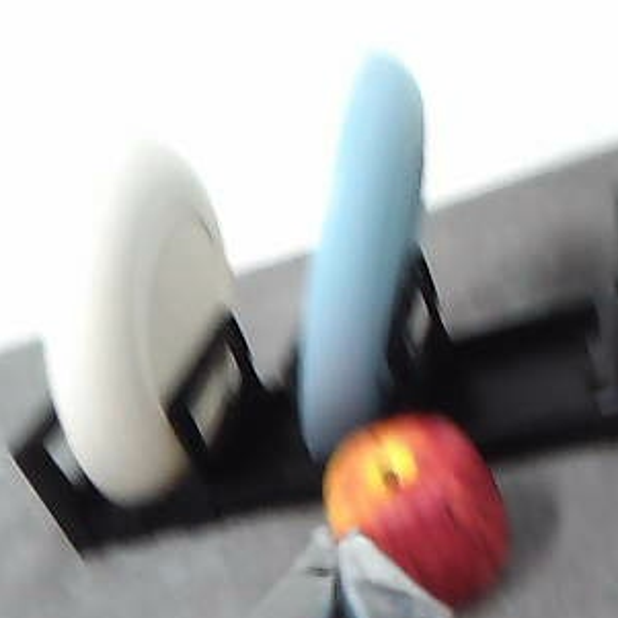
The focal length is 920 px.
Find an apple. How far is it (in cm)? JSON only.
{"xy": [407, 483], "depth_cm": 35.4}
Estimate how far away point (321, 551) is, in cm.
12.4
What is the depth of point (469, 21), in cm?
73.5
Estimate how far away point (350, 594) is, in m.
0.11
